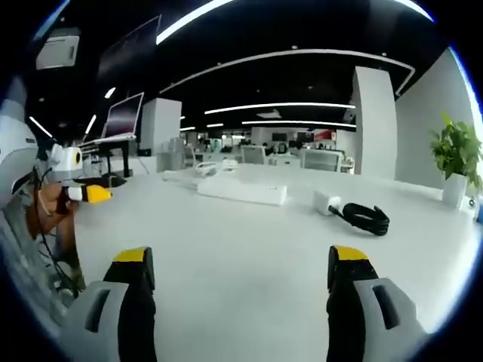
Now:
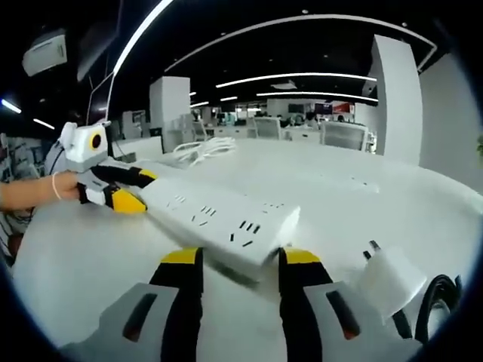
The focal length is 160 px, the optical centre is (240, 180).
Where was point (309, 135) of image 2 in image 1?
[291, 162]
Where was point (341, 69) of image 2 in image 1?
[323, 99]
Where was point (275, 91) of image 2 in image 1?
[260, 120]
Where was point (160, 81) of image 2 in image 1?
[154, 102]
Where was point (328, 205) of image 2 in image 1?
[300, 192]
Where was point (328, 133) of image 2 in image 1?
[308, 160]
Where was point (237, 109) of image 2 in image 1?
[222, 136]
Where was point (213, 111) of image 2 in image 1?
[198, 136]
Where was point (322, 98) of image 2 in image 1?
[305, 126]
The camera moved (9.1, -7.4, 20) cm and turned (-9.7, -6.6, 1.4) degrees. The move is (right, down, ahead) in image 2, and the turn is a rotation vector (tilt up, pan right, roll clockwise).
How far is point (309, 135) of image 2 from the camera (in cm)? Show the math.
Match in image 1: (291, 162)
Lens distortion: too large to triangulate
Depth ≈ 199.4 cm
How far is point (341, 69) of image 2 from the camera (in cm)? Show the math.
Match in image 1: (323, 99)
Lens distortion: too large to triangulate
Depth ≈ 281.4 cm
